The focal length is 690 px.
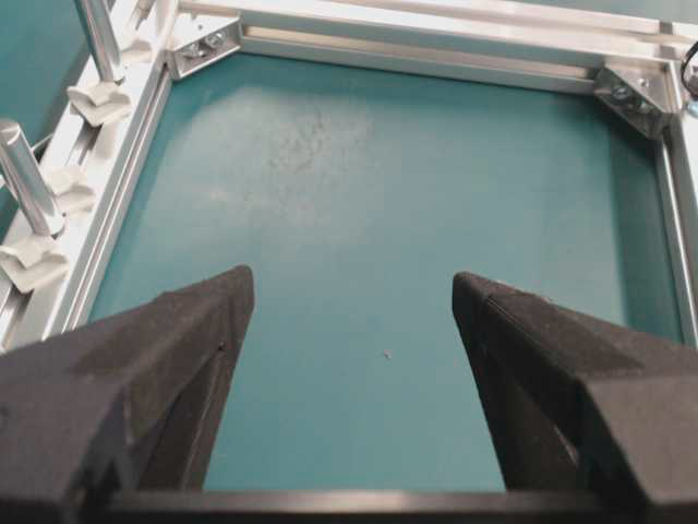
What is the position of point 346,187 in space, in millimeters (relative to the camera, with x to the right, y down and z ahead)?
(4, -32, 318)

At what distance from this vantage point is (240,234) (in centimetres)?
30.1

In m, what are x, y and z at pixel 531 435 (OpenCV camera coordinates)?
(0.036, 0.033, 0.128)

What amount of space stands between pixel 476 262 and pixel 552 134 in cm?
8.9

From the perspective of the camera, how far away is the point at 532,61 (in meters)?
0.346

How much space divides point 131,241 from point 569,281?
0.619 ft

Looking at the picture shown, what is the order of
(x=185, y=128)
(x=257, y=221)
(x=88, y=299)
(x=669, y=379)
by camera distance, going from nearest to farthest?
(x=669, y=379), (x=88, y=299), (x=257, y=221), (x=185, y=128)

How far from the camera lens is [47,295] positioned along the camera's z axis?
0.806 feet

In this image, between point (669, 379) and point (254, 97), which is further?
point (254, 97)

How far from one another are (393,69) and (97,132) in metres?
0.151

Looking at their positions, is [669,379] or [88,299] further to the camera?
[88,299]

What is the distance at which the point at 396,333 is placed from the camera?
11.04 inches

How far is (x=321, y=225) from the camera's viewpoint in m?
0.306

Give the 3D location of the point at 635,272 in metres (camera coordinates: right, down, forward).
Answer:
(0.131, 0.006, 0.303)

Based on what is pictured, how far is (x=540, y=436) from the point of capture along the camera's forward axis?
12.8 centimetres

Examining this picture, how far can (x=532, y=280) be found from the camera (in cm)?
29.8

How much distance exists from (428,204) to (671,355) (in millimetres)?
218

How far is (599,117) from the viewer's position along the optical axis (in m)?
0.351

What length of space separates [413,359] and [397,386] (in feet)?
0.045

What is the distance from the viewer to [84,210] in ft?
0.874

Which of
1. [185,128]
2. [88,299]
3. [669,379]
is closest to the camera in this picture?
[669,379]

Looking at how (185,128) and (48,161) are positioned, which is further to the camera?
(185,128)

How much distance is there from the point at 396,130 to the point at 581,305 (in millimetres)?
120
